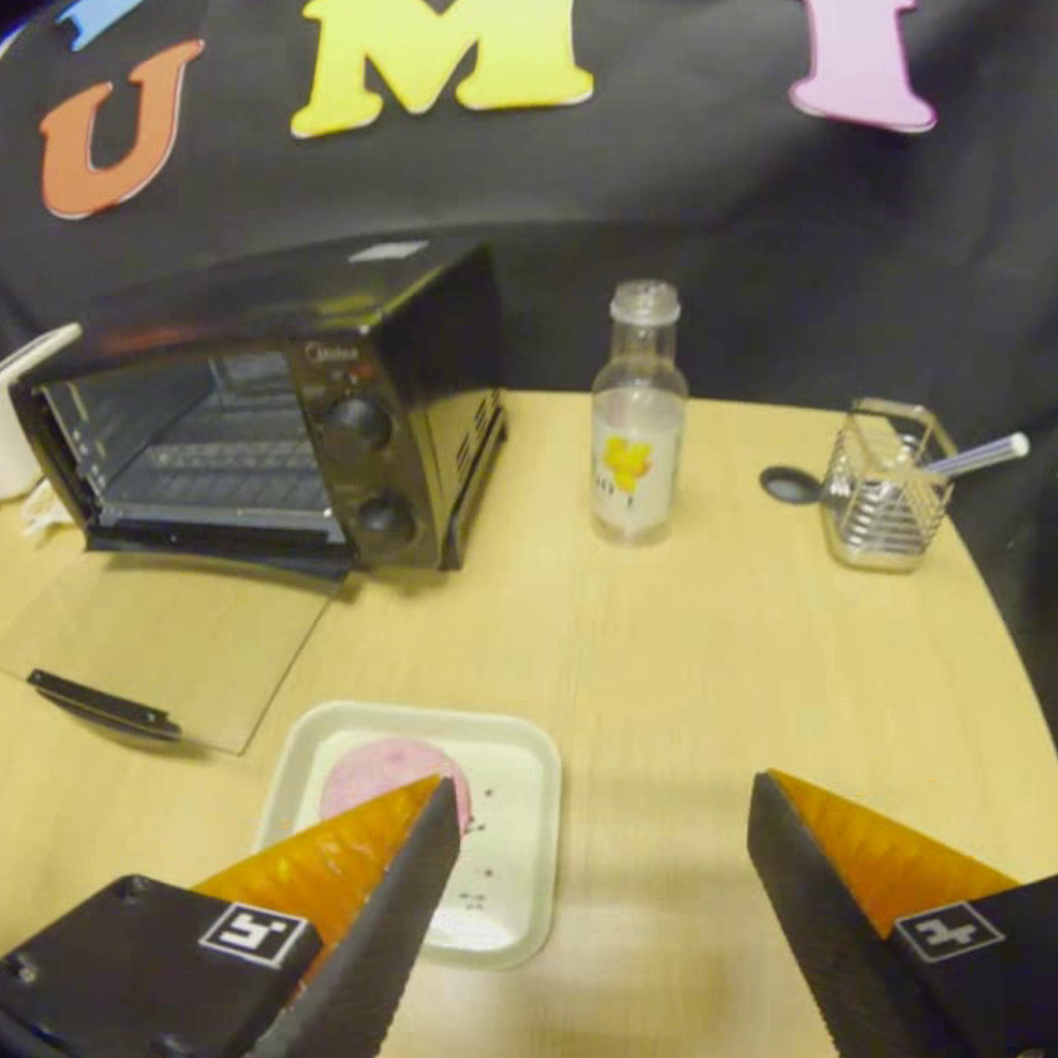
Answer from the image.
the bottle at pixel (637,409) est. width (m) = 0.063
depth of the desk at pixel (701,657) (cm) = 38.1
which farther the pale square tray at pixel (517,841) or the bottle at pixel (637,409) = bottle
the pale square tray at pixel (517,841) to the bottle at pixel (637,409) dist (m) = 0.301
